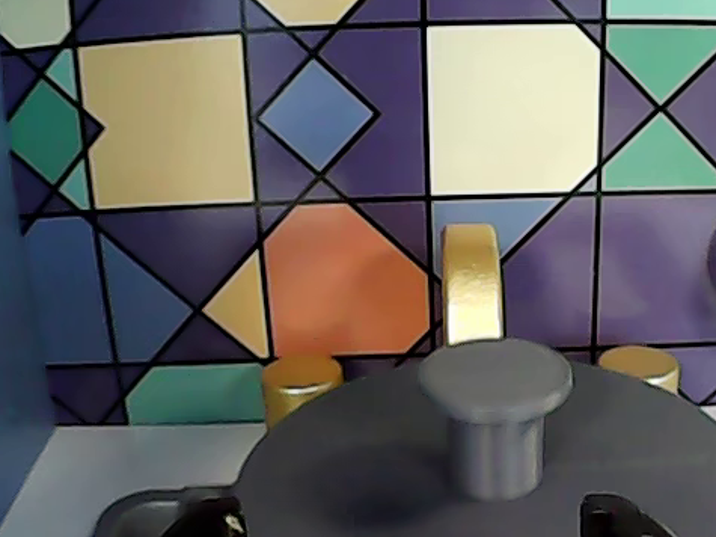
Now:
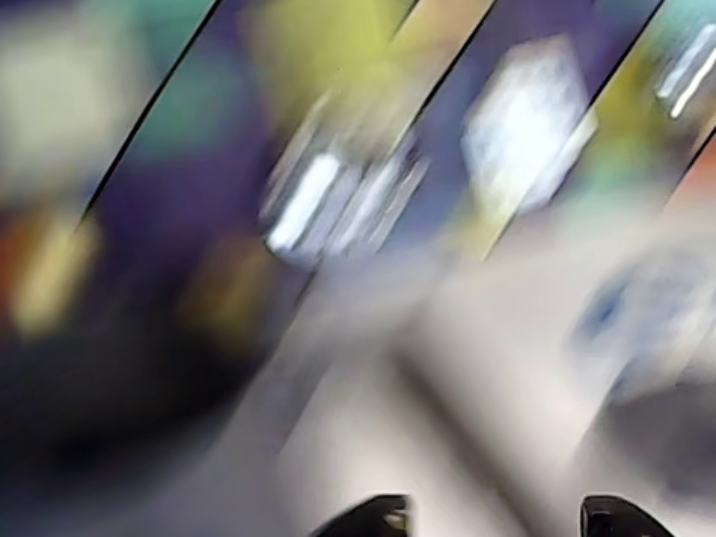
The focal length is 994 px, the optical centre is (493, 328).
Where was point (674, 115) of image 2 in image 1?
out of view
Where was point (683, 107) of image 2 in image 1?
out of view
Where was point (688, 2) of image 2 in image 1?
out of view
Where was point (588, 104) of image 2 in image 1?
out of view
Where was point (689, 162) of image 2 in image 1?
out of view
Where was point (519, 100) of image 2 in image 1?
out of view
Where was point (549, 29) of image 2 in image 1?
out of view
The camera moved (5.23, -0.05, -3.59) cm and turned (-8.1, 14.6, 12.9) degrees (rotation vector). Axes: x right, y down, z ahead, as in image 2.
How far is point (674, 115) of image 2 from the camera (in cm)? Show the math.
Match in image 1: out of view, so can't triangulate
Estimated depth ≈ 42.9 cm
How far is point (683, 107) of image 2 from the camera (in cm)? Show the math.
Match in image 1: out of view, so can't triangulate
Estimated depth ≈ 42.9 cm
